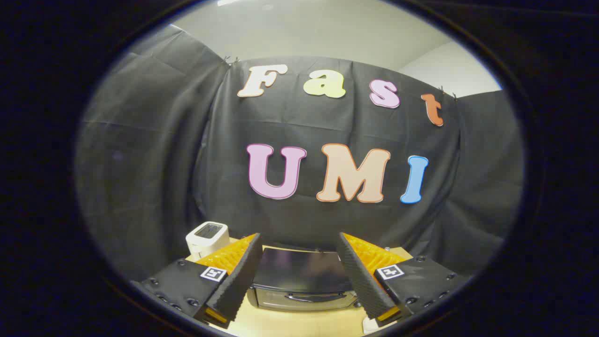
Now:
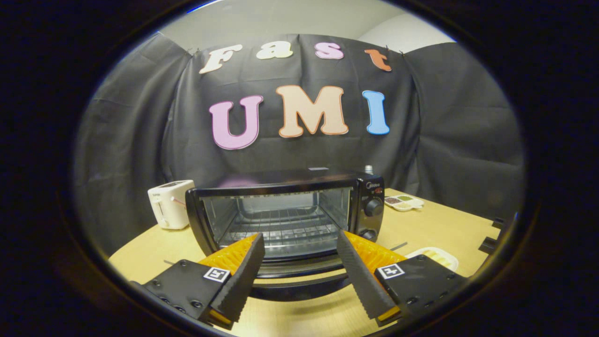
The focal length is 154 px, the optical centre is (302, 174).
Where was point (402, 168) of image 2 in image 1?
[418, 230]
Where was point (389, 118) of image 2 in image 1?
[424, 186]
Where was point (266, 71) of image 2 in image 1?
[313, 113]
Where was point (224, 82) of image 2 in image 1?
[265, 118]
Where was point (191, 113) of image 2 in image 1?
[226, 143]
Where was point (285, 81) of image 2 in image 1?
[333, 134]
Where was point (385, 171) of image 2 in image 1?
[402, 236]
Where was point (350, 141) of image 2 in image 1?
[381, 209]
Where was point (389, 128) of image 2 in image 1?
[421, 196]
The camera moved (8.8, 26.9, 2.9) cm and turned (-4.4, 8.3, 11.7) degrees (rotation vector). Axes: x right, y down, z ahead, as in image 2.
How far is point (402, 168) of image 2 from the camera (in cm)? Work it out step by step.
Match in image 1: (418, 230)
Lens distortion: too large to triangulate
Estimated depth: about 83.6 cm
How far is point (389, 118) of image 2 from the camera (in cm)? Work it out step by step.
Match in image 1: (424, 186)
Lens distortion: too large to triangulate
Estimated depth: about 77.2 cm
